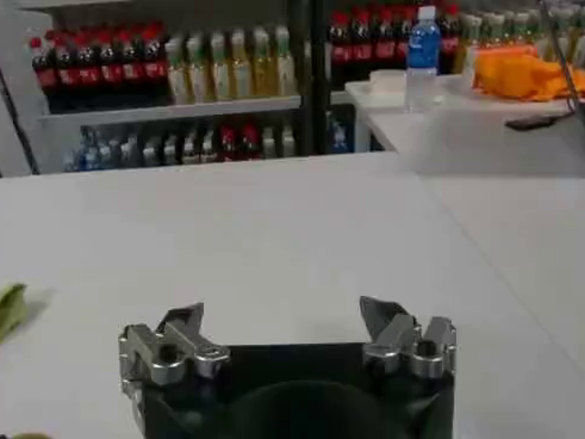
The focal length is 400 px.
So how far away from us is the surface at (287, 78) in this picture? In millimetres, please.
~1320 mm
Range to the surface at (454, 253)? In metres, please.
~0.421 m
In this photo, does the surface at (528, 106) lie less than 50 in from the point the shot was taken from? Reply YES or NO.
YES
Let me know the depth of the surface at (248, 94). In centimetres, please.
~133.3 cm
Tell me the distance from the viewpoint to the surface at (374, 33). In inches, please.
~51.1 in
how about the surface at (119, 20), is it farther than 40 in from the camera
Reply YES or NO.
YES
